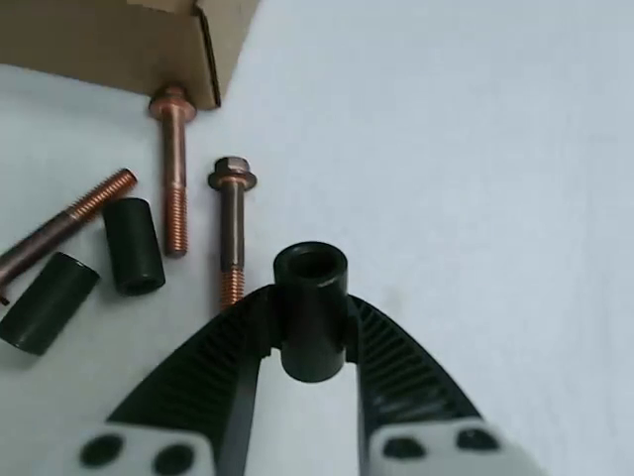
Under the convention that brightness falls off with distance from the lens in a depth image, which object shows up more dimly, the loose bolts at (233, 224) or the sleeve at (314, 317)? the loose bolts
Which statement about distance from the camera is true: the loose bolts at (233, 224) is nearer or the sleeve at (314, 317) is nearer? the sleeve is nearer
